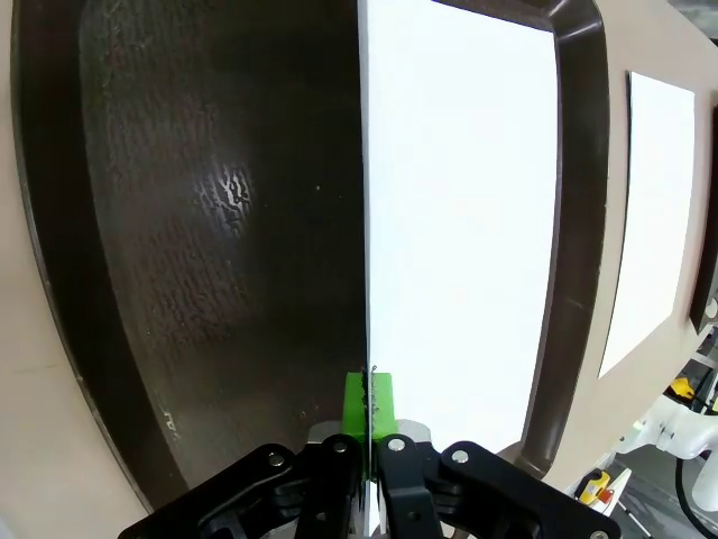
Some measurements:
The spot at pixel (277,337) sits 17 cm from the camera.
The Euclidean distance from the spot at pixel (546,386) to the spot at pixel (595,211) measures 14 cm.
The camera is separated from the paper @ (460,225) by 20 cm.
Checking the tray floor @ (203,225) against the spot at pixel (595,211), the one with less depth is the tray floor @ (203,225).
From the look of it, the spot at pixel (166,303) is 14 cm from the camera.
Looking through the camera, the spot at pixel (631,253) is about 32 cm away.
Seen from the camera, the spot at pixel (470,127) lies at a depth of 18 cm.
